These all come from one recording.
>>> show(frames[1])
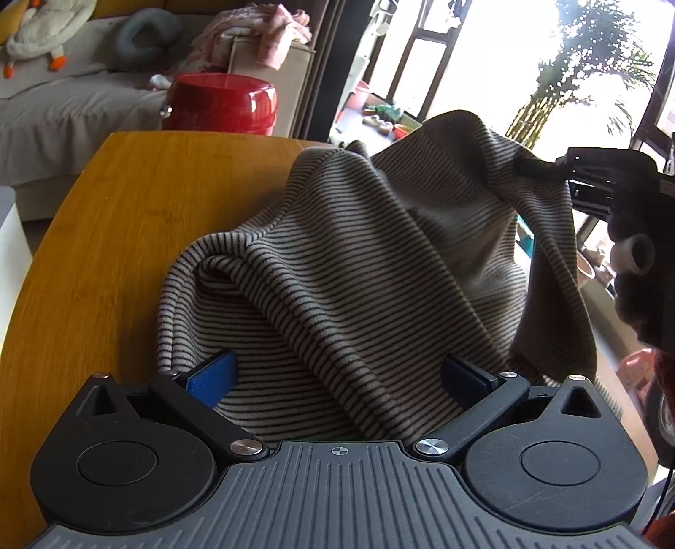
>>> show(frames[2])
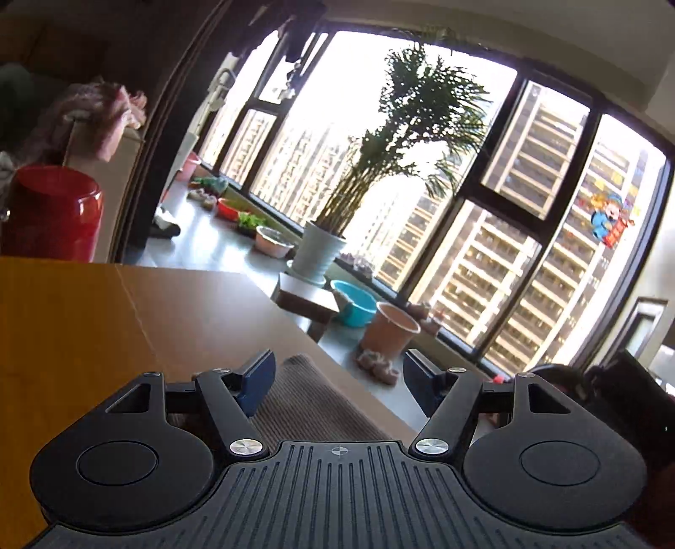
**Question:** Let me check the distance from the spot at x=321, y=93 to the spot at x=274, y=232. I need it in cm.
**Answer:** About 141 cm.

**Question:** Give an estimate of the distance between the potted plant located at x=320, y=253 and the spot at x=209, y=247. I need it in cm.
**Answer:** I'd say 75 cm.

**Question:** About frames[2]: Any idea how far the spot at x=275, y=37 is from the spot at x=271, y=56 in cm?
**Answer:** Straight line: 26 cm.

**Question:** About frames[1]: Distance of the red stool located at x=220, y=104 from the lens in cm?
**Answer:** Looks like 49 cm.

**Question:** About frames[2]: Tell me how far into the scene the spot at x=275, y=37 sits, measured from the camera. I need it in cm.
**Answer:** 277 cm, roughly.

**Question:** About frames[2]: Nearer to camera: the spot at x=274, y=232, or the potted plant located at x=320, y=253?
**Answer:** The potted plant located at x=320, y=253 is nearer.

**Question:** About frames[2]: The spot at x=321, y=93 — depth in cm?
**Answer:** 261 cm, roughly.

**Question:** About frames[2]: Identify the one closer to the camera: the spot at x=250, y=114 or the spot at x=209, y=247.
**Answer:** Looks like the spot at x=209, y=247.

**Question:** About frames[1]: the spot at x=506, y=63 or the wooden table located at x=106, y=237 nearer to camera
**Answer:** Pretty sure it's the wooden table located at x=106, y=237.

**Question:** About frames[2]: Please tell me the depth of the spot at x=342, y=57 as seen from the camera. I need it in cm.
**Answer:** It's about 247 cm away.

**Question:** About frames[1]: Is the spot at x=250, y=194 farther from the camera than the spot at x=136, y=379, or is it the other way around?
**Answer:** Looks like the spot at x=250, y=194.

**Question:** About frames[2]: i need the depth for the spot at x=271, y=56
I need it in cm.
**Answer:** I'd say 287 cm.

